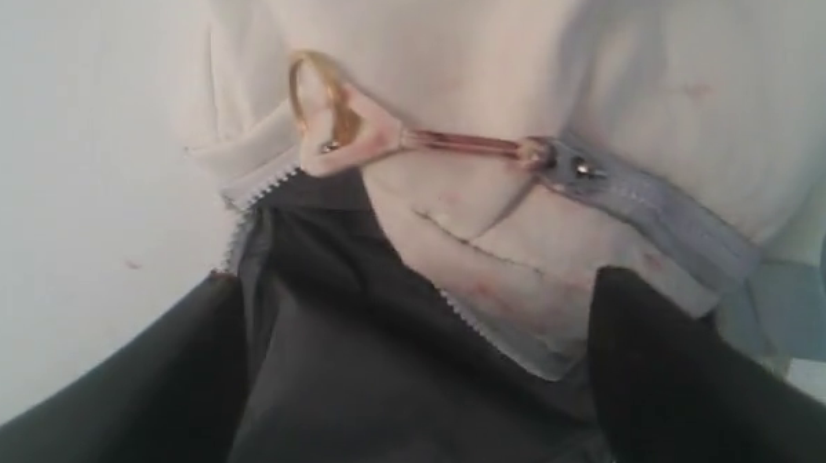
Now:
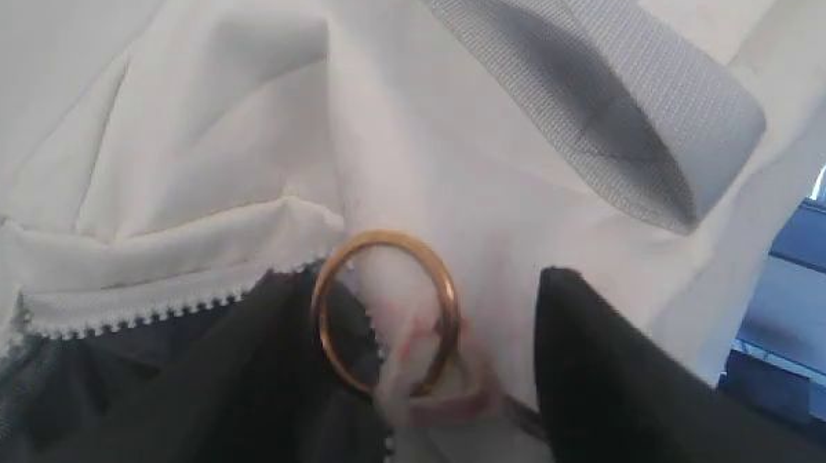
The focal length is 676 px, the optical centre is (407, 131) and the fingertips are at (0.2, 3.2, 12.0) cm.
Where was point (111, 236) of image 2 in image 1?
[238, 134]
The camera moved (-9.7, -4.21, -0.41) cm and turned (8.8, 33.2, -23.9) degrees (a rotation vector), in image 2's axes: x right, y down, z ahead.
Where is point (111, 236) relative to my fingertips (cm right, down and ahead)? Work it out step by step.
In image 1: (238, 134)
Lens distortion: small
Without the rotation = (238, 134) rotated by (-8.8, -33.2, 23.9) degrees = (-315, 57)
Shift in x = -315 - 111 = -426 px
Pixels from centre = -315 - 407 = -722 px
Depth = (focal length × move right - pixels from centre × move ahead) / shift = (676 × (-9.7) - (-722) × (-0.41)) / (-426) = (-6557.2 - 296.02) / (-426) = -6853.22 / (-426) = 16.1 cm
Right of the camera = (x - centre x) × depth / focal length = (111 - 407) × 16.1 / 676 = -7.0 cm
Down from the camera = (y - centre y) × depth / focal length = (236 - 131) × 16.1 / 676 = 2.5 cm
From the fingertips = (right, down, depth) - fingertips = (-7.0, 2.5, 16.1) - (0.2, 3.2, 12.0) = (-7.2, -0.7, 4.1) cm
Between the fingers? no
